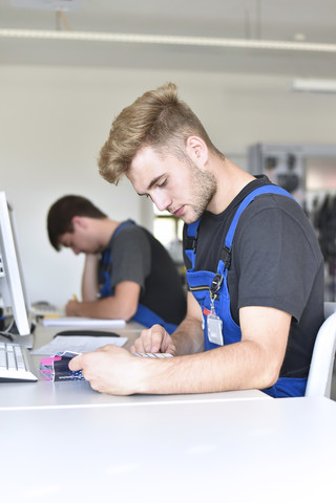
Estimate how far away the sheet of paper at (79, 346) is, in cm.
200.0
